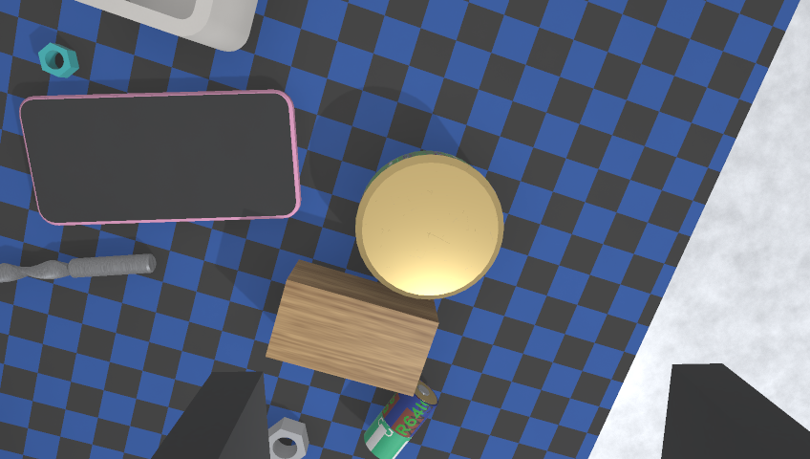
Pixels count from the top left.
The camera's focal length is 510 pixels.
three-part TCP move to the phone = 14.9 cm left, 2.2 cm up and 23.4 cm forward
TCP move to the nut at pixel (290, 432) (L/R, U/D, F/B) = 8.2 cm left, 16.0 cm down and 23.0 cm forward
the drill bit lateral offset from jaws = 20.4 cm left
